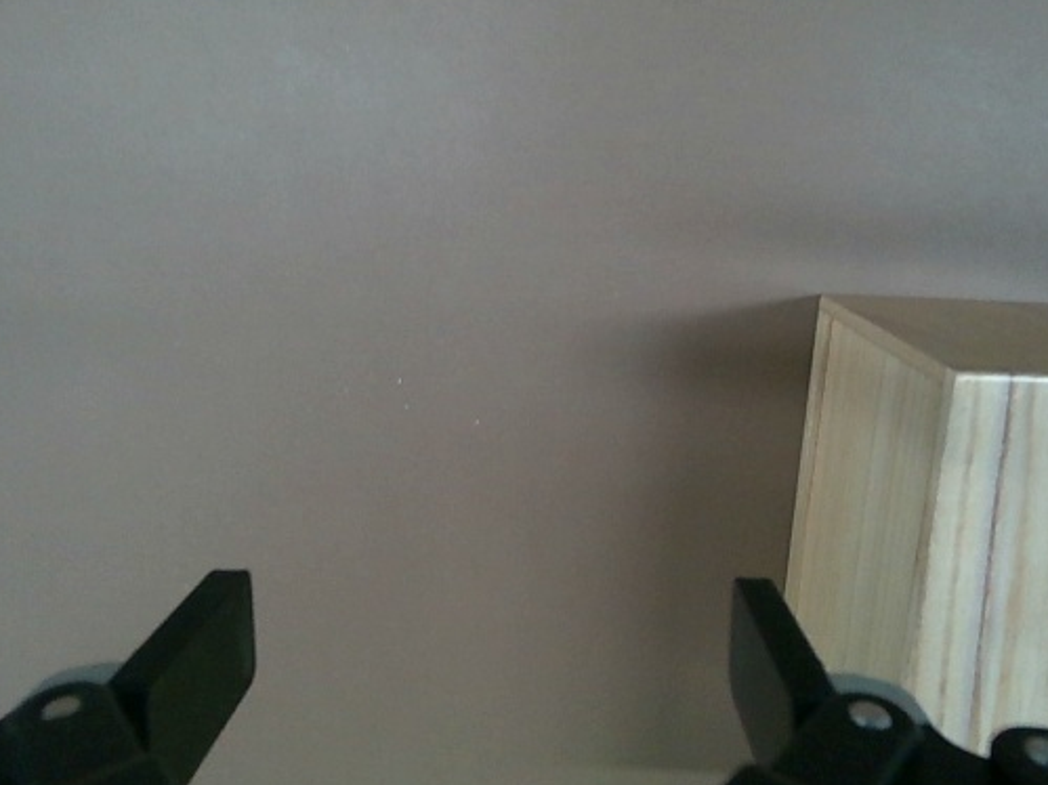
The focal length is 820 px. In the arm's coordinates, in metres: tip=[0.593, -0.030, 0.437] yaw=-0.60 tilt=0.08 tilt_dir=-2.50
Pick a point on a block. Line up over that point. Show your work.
Block: at (1002, 540)
Where the gripper would land: (546, 303)
Offset right in the image ~ 0.233 m
Offset up in the image ~ -0.093 m
Image right, in the arm's axes = (cos(yaw), sin(yaw)) = (cos(-0.60), sin(-0.60)) = (0.825, -0.565)
Image up, in the arm's axes = (-sin(yaw), cos(yaw)) = (0.565, 0.825)
Move = offset right * image right + offset up * image up = 0.233 * (0.825, -0.565) + (-0.093) * (0.565, 0.825) = (0.140, -0.208) m
Target = tip + move = (0.593, -0.030) + (0.140, -0.208) = (0.733, -0.238) m
Distance to move = sqrt(0.140**2 + (-0.208)**2) = 0.251 m
Lined up before the move (within 0.02 m)? 0.251 >= 0.02, so no
